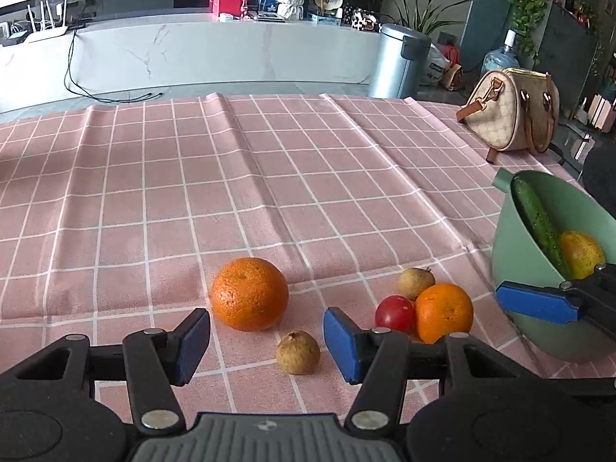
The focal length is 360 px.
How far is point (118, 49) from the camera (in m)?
1.29
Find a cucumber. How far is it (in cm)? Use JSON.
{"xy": [537, 220], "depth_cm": 22.7}
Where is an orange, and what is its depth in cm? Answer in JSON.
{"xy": [249, 290], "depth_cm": 20.1}
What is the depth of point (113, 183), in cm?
31.4
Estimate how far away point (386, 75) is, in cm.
147.1
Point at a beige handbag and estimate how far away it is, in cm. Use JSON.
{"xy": [513, 108], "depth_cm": 41.7}
